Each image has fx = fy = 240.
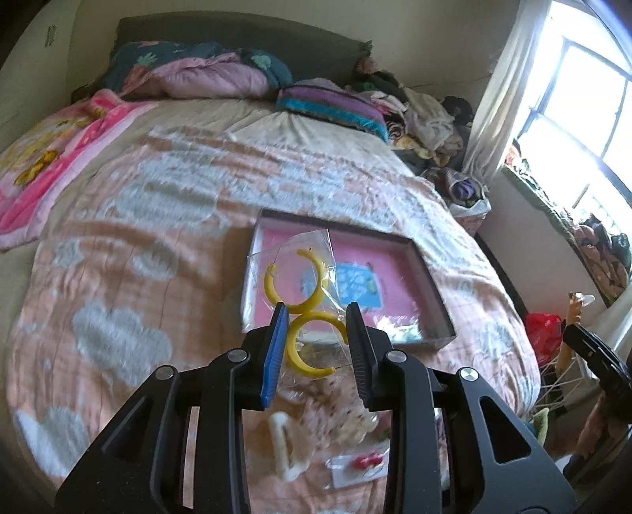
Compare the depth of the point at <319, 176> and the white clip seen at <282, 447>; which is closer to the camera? the white clip seen at <282, 447>
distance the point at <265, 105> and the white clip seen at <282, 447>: 1285 millimetres
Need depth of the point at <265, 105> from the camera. 1046 millimetres
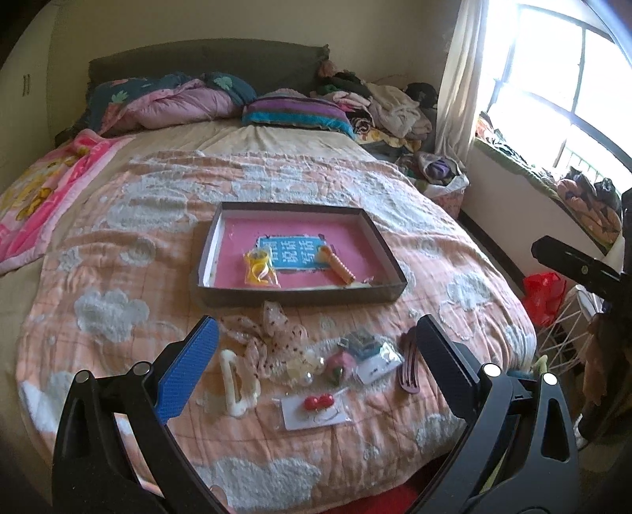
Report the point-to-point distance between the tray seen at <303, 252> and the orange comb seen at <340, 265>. 72 millimetres
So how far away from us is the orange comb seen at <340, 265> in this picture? 388 millimetres
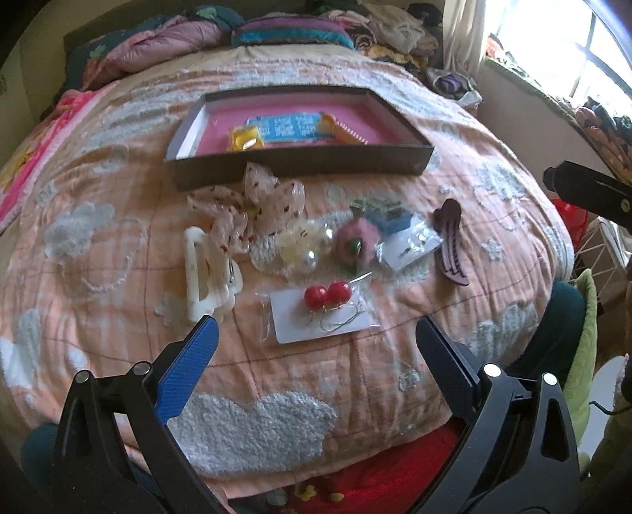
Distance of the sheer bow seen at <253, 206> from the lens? 192 millimetres
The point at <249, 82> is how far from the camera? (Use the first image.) 966 millimetres
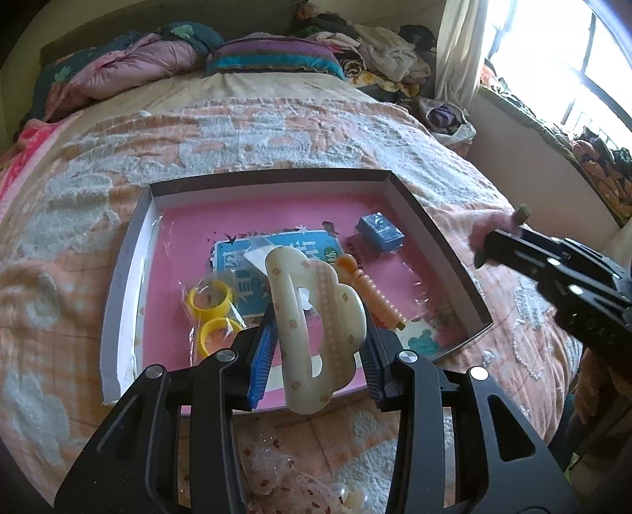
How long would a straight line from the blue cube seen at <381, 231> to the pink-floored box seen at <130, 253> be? 237 millimetres
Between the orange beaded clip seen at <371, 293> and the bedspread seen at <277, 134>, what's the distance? 332 millimetres
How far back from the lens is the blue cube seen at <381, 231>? 230 millimetres
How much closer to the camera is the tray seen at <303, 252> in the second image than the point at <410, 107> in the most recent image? 821 millimetres
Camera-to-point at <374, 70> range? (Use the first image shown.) 1529 millimetres
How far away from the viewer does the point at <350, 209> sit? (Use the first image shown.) 537 millimetres
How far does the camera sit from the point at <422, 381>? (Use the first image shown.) 63 millimetres
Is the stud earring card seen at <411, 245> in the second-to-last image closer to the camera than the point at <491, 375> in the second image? no
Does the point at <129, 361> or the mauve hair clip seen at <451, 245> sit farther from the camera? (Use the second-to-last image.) the mauve hair clip seen at <451, 245>
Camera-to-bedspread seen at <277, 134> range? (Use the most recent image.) 394 millimetres
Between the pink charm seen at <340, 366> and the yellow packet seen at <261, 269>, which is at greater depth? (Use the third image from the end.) the yellow packet
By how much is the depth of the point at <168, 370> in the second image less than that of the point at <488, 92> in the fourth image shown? 1012 millimetres
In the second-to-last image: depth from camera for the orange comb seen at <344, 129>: 285 millimetres
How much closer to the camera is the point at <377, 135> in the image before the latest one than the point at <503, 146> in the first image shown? 977 millimetres
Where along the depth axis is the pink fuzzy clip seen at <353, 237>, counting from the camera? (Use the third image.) 184 millimetres
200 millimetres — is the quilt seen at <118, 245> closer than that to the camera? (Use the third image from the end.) no
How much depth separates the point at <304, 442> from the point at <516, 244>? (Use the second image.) 1095 millimetres
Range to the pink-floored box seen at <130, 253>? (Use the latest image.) 173 millimetres
